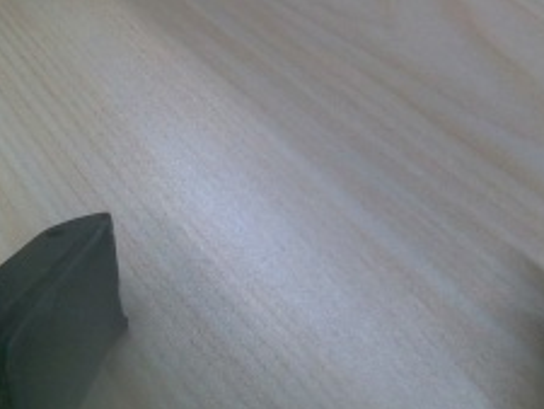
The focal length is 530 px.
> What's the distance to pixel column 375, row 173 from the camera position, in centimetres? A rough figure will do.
About 11cm.
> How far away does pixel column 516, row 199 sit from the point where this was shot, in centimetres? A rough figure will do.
The depth is 11cm.
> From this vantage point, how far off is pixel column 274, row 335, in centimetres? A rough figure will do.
It's about 10cm away.
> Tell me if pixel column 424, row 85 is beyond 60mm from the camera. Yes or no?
Yes
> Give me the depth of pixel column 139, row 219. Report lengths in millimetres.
I'd say 112mm.
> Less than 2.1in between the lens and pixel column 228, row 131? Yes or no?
No
